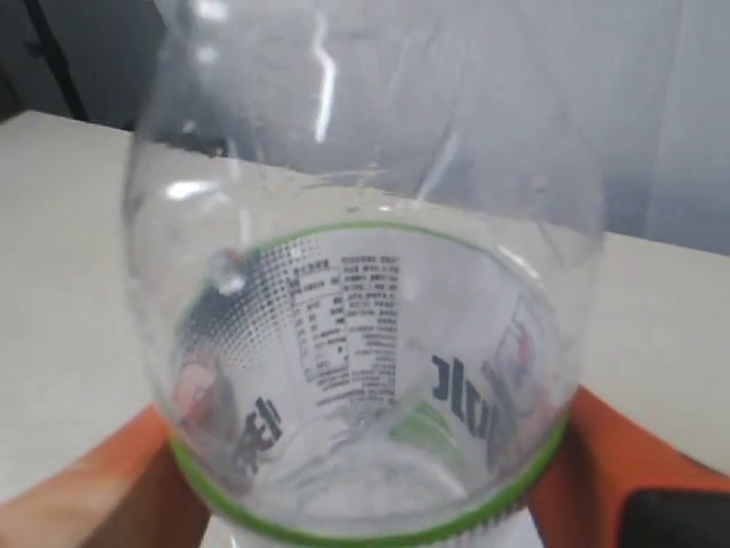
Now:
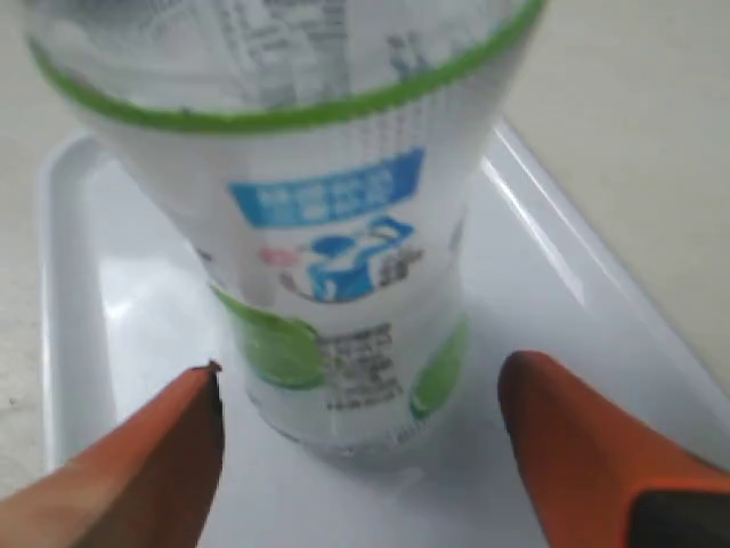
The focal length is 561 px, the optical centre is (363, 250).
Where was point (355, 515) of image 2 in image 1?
out of view
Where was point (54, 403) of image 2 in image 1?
out of view
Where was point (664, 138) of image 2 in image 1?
[631, 365]
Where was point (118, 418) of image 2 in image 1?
out of view
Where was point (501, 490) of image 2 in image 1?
out of view
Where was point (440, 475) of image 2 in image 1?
out of view
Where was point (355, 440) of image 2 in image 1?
out of view
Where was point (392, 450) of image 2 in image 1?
out of view
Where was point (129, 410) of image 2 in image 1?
out of view
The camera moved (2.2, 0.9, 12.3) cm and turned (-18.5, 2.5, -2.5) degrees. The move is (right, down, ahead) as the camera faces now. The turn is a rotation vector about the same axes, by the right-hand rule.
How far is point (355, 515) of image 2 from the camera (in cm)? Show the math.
Same point in image 1: out of view, so can't triangulate
Depth ~ 16.3 cm
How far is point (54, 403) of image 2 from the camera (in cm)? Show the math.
Same point in image 1: out of view, so can't triangulate
Depth ~ 19.0 cm
